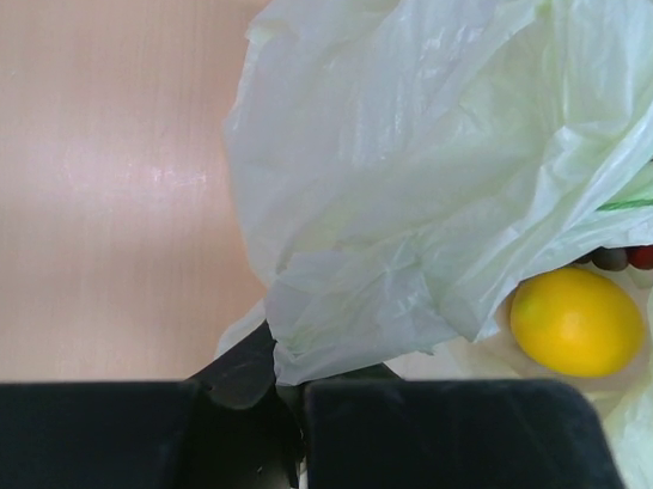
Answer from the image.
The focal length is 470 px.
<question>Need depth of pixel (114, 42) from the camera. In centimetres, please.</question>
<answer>25.8 cm</answer>
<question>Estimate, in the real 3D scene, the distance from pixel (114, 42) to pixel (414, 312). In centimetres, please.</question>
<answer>24.9 cm</answer>
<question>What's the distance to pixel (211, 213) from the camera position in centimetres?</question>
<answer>27.4 cm</answer>
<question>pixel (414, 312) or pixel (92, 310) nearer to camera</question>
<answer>pixel (414, 312)</answer>
